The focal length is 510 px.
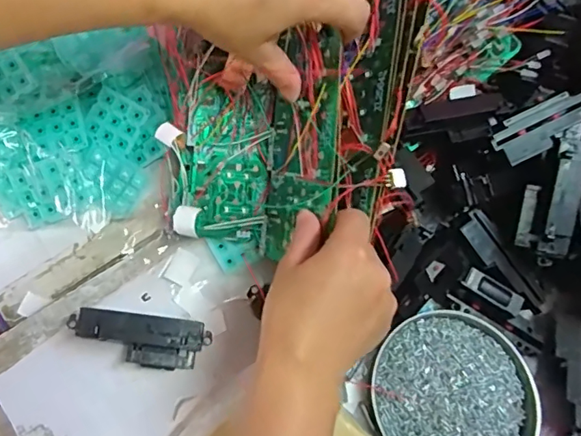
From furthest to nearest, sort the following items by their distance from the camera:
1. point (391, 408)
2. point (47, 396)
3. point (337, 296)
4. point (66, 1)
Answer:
1. point (391, 408)
2. point (47, 396)
3. point (337, 296)
4. point (66, 1)

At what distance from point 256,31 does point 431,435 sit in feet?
1.103

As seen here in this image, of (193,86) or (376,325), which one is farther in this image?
(193,86)

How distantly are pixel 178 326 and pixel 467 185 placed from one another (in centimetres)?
26.0

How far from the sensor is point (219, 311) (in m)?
0.423

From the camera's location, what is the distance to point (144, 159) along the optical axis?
1.417ft

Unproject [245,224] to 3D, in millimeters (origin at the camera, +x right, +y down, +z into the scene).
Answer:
(-39, 6, 428)

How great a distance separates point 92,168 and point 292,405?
25.7 cm

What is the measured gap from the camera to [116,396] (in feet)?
1.269

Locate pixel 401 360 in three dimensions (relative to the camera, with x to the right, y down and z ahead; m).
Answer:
(0.088, 0.116, 0.431)

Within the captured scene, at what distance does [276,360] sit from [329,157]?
15.2 cm

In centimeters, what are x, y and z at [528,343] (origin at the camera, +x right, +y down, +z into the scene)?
(19.7, 10.6, 46.2)

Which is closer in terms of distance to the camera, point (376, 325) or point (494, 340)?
point (376, 325)

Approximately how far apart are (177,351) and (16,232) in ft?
0.552

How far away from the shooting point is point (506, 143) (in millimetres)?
444

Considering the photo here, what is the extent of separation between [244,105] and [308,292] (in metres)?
0.178

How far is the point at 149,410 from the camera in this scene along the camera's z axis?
15.29 inches

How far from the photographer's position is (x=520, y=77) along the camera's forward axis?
483 mm

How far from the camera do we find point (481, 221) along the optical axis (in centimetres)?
47.4

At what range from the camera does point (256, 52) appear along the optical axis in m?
0.338

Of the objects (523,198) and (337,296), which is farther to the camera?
(523,198)

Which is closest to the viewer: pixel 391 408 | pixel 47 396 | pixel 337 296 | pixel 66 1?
pixel 66 1

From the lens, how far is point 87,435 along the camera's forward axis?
14.68 inches
